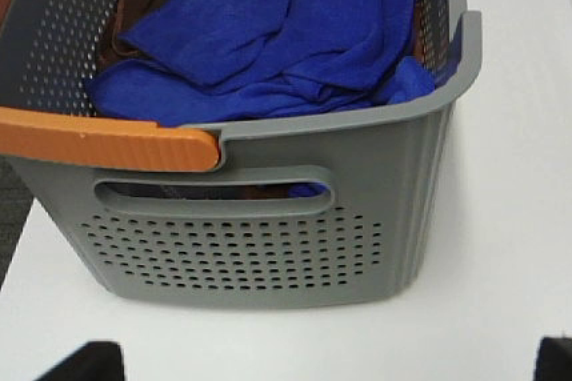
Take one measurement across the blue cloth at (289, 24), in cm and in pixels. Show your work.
Actual size ≈ 21.7 cm
Opposite edges: (138, 46), (414, 7)
Size in the image = √((414 − 138)² + (46 − 7)²) = 279 px
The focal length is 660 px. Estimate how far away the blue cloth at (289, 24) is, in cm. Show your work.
Distance = focal length × actual size ÷ size in the image = 660 × 21.7 ÷ 279 = 51.3 cm
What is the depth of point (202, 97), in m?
0.495
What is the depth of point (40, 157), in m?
0.305
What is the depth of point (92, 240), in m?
0.382
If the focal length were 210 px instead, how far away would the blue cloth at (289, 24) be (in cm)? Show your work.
Distance = focal length × actual size ÷ size in the image = 210 × 21.7 ÷ 279 = 16.3 cm
